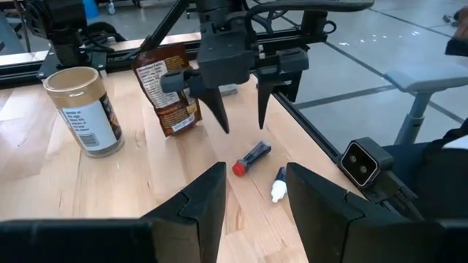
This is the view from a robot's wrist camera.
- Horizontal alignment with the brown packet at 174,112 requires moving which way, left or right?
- left
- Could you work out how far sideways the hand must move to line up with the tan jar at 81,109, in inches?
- 7.6 inches to the left
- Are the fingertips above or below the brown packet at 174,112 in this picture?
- below
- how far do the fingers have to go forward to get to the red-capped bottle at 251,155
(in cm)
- 19.9 centimeters
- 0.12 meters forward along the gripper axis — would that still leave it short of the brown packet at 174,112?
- yes
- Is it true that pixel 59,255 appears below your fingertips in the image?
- yes
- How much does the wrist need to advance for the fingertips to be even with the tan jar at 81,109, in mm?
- 174 millimeters
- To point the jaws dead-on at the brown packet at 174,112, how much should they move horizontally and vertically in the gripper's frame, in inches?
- 3.7 inches to the left, 1.0 inches down
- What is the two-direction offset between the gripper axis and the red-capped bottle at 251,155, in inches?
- 0.4 inches to the right, 3.3 inches down
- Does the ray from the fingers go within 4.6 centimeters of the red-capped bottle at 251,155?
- no
